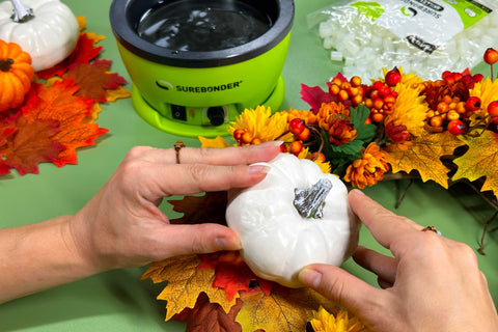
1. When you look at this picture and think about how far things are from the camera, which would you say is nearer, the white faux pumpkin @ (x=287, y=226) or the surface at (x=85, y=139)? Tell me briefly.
The white faux pumpkin @ (x=287, y=226), it seems.
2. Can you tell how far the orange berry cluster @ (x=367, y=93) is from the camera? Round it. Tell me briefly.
Estimated at 60 cm.
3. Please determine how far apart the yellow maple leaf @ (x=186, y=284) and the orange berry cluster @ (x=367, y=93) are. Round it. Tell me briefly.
Roughly 23 cm.
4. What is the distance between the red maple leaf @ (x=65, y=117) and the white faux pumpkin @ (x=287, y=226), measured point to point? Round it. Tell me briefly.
Best guess: 34 cm.
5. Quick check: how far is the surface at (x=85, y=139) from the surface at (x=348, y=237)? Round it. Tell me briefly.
Estimated: 33 cm.
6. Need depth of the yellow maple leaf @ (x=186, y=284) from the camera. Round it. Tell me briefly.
Roughly 53 cm.
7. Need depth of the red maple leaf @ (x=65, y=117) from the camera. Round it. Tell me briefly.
73 cm from the camera.
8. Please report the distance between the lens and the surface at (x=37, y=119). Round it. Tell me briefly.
72 cm.
